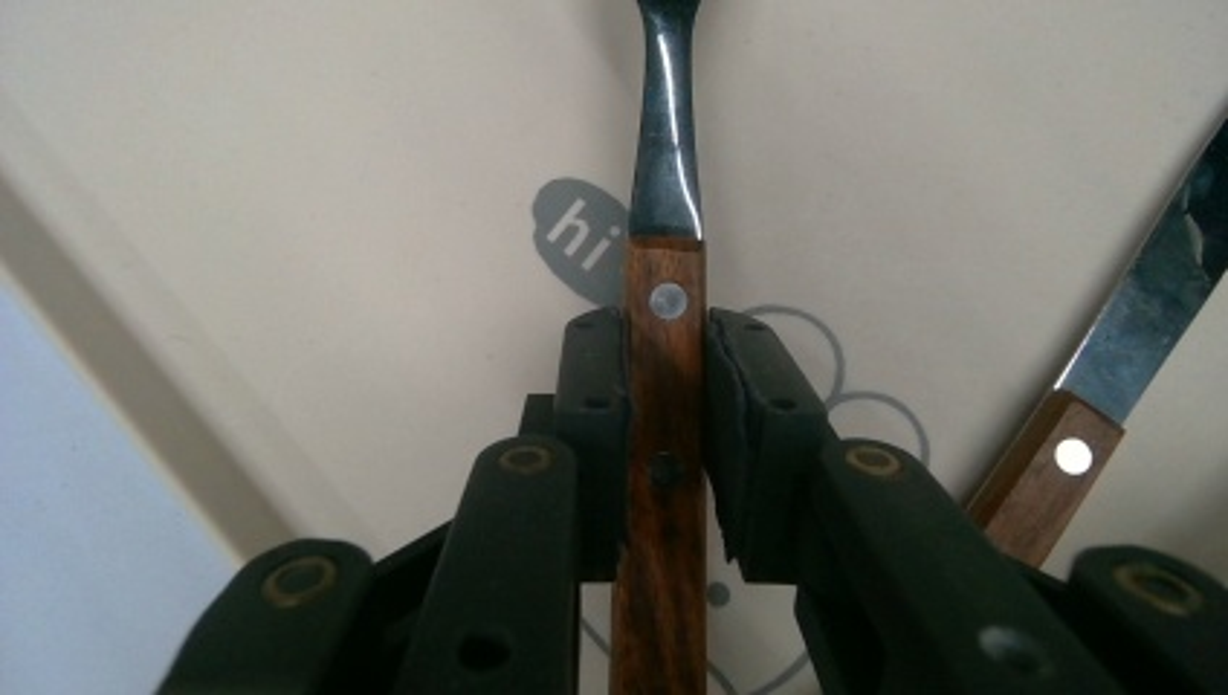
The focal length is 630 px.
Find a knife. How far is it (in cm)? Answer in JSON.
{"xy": [1145, 328], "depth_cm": 11.1}
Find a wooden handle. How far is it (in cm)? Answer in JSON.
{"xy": [664, 328], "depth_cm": 9.3}
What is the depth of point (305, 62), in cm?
12.7
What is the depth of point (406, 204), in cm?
12.4
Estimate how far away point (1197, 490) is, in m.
0.111
